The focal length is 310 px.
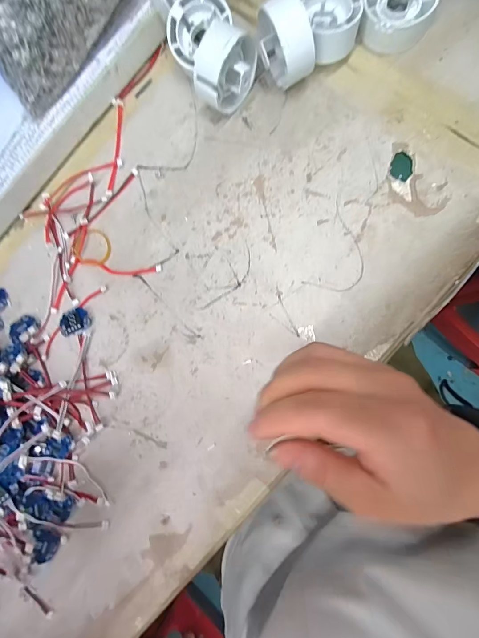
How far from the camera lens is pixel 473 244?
0.23 metres

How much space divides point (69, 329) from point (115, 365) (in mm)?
52

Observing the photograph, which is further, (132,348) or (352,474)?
(132,348)

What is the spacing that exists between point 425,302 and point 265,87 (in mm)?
226

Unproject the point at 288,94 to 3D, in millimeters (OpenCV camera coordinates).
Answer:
(42, -193, 269)

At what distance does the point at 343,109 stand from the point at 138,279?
0.22 meters

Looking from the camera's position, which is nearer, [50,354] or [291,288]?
[291,288]

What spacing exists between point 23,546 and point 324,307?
0.31 m

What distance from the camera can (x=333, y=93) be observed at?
0.863 ft

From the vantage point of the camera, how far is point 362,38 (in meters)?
0.26

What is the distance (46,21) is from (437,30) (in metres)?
0.30

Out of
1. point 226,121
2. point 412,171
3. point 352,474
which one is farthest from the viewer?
point 226,121

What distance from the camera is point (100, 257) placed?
0.928 feet

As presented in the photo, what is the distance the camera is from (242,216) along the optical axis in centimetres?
26.5

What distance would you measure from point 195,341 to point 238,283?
0.06 metres

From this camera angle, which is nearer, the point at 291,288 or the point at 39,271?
the point at 291,288

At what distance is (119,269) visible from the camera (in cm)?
27.9

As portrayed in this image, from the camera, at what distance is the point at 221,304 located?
0.858ft

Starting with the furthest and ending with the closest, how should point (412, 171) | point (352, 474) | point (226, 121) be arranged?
1. point (226, 121)
2. point (412, 171)
3. point (352, 474)

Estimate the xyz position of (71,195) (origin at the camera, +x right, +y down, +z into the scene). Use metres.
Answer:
(-0.155, -0.114, 0.290)

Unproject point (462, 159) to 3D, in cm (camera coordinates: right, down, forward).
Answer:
(17.2, -12.3, 24.2)

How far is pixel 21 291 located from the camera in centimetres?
29.1

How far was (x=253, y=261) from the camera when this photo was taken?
0.26 meters
